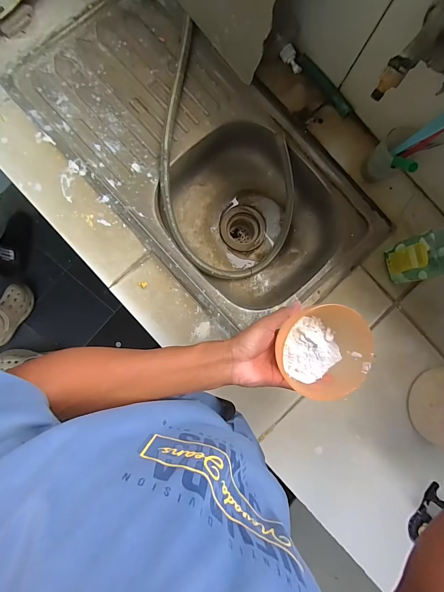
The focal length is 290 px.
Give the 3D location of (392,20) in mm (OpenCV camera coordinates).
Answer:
(270, -438, 467)

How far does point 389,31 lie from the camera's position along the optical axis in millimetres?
482

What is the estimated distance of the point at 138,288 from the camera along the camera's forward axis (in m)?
0.556

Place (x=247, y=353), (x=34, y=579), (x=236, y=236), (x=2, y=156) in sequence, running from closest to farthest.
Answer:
(x=34, y=579) → (x=247, y=353) → (x=2, y=156) → (x=236, y=236)

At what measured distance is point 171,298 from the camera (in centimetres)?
56.1

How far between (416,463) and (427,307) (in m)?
0.307

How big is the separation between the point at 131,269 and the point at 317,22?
0.572 m

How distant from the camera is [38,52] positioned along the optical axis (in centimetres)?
57.6

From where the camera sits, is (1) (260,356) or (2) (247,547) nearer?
(2) (247,547)

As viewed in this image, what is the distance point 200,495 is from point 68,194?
556 mm

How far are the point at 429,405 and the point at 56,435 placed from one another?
0.587 metres

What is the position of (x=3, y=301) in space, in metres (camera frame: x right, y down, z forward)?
(-0.950, 0.023, 1.278)

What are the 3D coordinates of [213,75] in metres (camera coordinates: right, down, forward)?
(-0.018, -0.451, 0.602)

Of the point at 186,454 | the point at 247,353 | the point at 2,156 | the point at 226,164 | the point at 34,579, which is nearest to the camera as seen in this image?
the point at 34,579

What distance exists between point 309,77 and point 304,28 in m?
0.078

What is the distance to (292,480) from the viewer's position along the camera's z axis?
0.546 m

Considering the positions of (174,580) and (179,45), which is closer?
(174,580)

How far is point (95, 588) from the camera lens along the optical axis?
0.138 m

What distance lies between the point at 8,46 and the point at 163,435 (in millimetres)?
761

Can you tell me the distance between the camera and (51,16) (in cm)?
58.3

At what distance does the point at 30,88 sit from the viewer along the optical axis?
574 mm

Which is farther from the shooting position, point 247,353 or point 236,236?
point 236,236

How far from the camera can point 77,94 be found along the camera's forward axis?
0.578 metres
